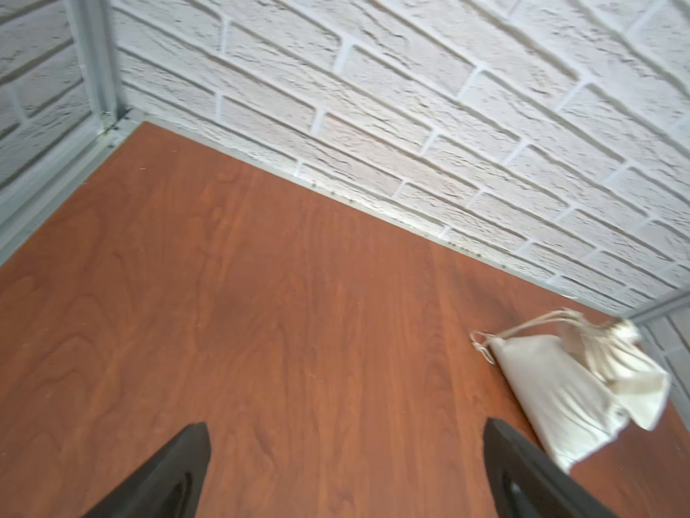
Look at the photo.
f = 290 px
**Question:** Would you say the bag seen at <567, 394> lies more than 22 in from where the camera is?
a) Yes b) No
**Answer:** b

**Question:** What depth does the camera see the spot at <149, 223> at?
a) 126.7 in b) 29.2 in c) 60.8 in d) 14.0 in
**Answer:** d

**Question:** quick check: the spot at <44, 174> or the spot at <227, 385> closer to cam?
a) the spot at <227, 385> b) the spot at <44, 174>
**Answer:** a

